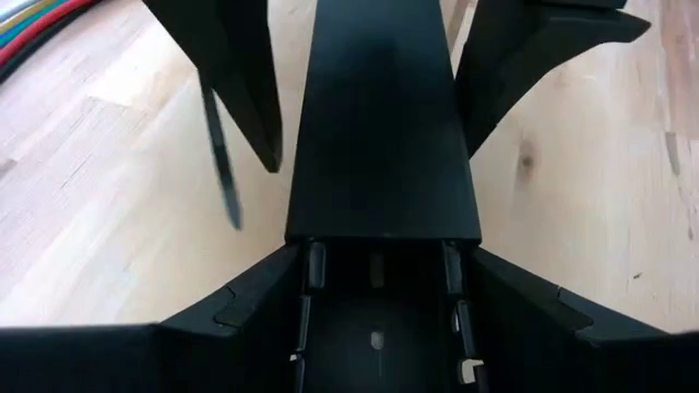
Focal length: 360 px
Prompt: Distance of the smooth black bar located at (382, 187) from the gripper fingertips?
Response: Close to 1.1in.

